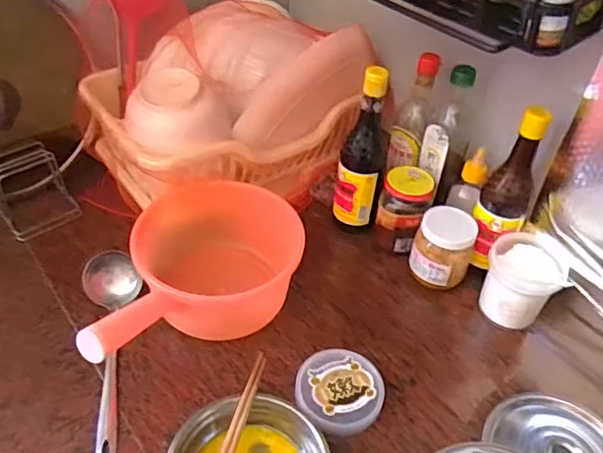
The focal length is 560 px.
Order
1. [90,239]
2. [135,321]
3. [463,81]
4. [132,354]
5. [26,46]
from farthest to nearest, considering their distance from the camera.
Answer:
[26,46] > [90,239] > [463,81] > [132,354] > [135,321]

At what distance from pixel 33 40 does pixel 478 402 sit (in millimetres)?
967

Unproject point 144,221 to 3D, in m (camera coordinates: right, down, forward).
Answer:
(-0.203, -0.007, 0.719)

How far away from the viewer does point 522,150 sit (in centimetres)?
71.0

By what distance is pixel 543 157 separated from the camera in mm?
747

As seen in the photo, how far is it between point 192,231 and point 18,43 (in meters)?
0.556

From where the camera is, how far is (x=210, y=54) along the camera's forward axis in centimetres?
82.6

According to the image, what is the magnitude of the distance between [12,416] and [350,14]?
2.626ft

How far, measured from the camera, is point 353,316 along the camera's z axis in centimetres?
75.2

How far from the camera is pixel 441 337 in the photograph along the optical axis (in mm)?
741

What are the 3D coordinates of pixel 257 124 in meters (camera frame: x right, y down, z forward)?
(-0.062, -0.142, 0.779)

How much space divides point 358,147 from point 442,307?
255mm

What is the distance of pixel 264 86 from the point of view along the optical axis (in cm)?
75.6

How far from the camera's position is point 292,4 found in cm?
104.3

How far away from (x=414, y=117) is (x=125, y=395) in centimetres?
54.4

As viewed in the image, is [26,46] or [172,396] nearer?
[172,396]

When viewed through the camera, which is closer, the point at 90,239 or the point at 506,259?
the point at 506,259

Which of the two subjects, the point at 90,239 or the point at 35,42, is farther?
the point at 35,42

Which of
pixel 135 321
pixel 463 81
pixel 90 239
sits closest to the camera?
pixel 135 321

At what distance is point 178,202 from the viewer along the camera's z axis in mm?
734

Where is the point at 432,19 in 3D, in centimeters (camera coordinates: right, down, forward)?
(14.0, -22.2, 59.9)

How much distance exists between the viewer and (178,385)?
661 millimetres

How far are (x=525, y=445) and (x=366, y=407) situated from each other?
181 mm
